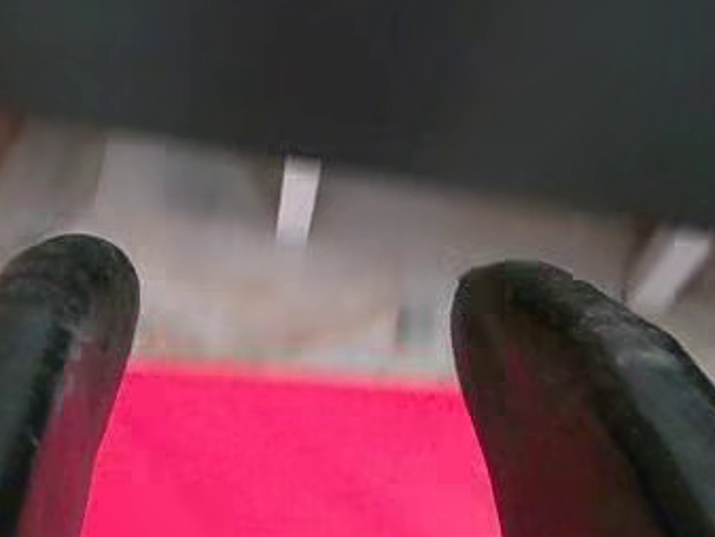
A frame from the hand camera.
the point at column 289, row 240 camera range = 977 mm
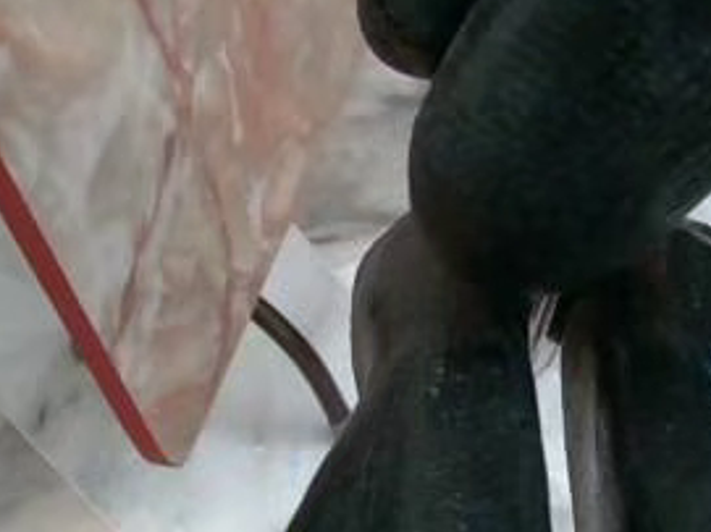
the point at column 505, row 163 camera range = 65 mm
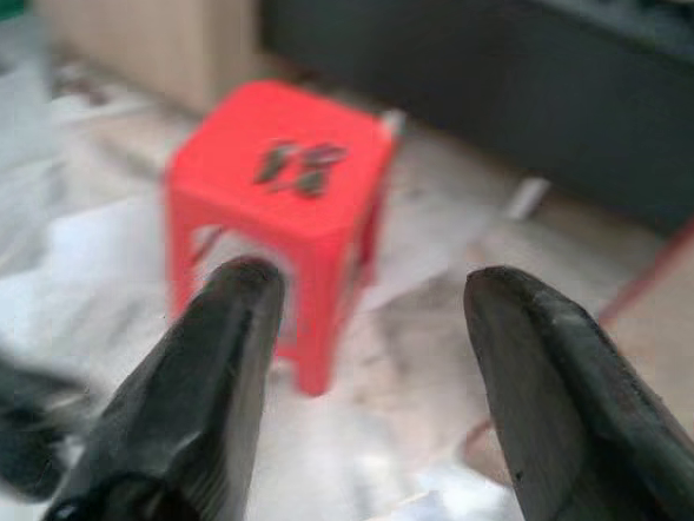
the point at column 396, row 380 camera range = 961 mm
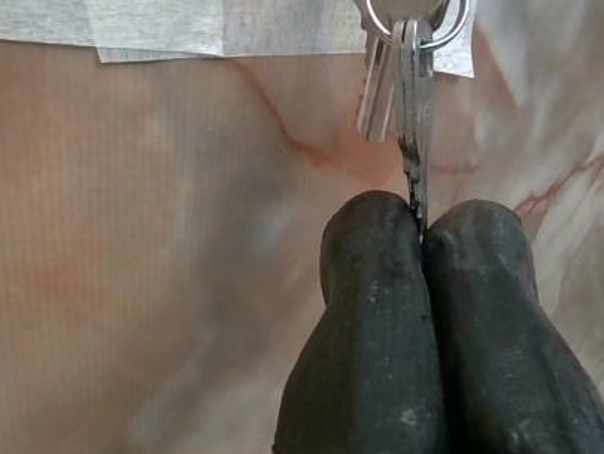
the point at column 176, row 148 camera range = 107 mm
